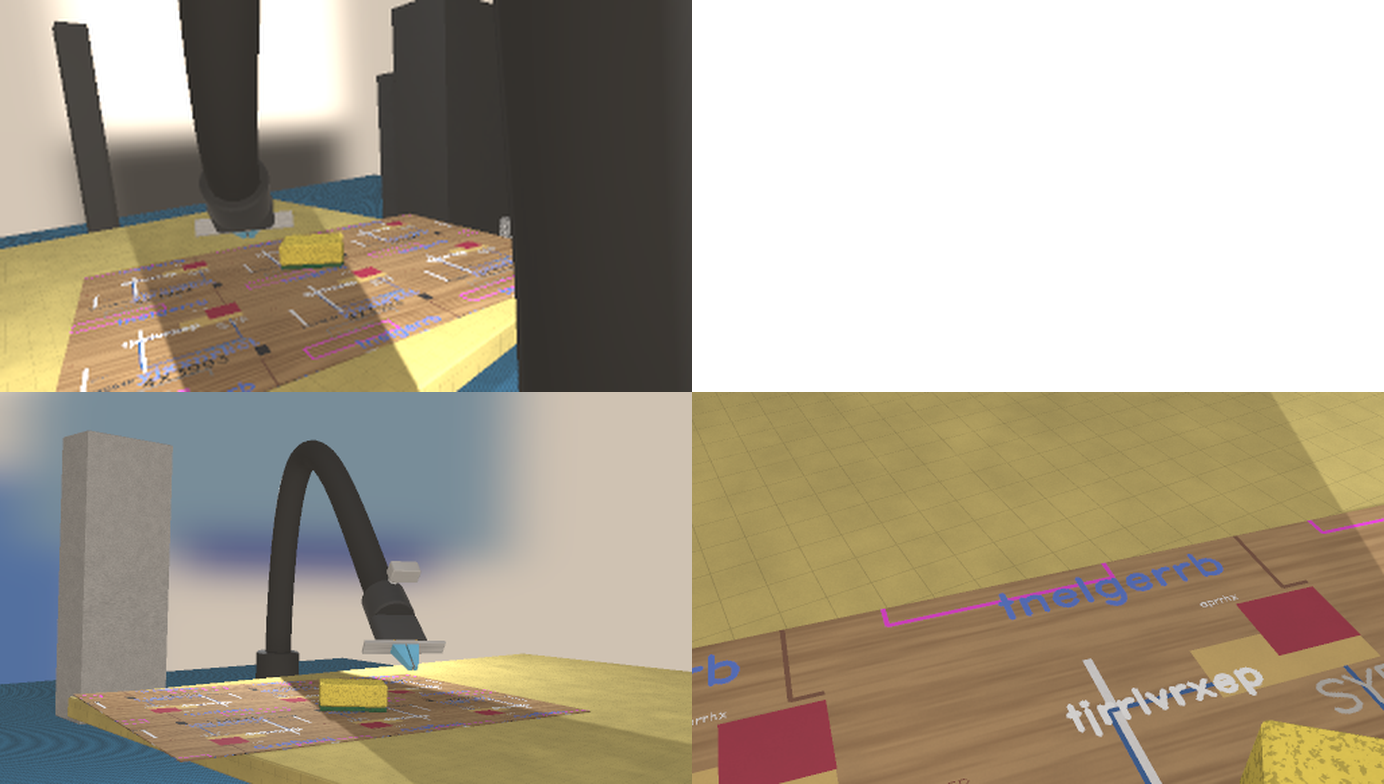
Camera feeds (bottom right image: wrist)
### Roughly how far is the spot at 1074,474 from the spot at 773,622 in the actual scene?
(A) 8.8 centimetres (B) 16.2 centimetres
B

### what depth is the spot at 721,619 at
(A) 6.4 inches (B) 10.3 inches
B

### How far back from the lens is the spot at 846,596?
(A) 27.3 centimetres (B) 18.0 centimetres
A

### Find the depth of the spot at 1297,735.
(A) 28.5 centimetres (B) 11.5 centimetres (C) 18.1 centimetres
C

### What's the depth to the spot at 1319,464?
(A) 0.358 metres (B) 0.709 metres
A

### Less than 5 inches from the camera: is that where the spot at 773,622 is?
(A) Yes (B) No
B

